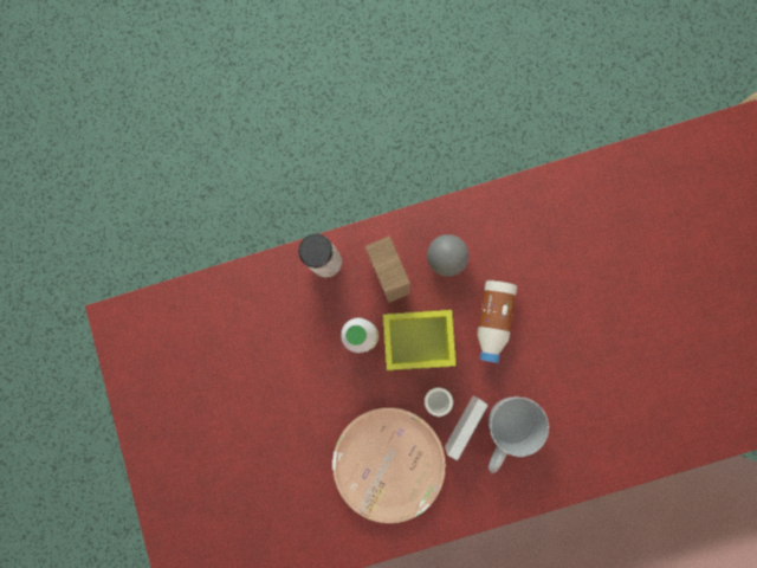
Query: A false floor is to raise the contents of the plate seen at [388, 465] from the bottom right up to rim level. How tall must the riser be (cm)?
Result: 1.7 cm.
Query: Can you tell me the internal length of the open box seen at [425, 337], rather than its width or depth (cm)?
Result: 9.1 cm.
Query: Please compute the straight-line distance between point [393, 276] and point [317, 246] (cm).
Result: 13.8 cm.
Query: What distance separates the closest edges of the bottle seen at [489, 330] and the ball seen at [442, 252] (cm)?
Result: 4.2 cm.
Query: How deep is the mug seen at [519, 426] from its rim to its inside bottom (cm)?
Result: 6.6 cm.
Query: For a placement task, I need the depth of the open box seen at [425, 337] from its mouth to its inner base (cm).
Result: 6.0 cm.
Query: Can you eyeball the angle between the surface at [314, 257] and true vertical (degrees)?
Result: 90°.
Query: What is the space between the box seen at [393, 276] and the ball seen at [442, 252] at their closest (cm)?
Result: 4.8 cm.
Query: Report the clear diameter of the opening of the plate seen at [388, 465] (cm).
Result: 17.4 cm.
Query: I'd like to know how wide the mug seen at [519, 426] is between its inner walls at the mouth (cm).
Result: 8.7 cm.
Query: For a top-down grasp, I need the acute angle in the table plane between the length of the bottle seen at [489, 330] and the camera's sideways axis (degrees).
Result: 80°.
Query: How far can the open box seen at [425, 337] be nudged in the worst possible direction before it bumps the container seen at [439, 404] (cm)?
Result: 3.6 cm.
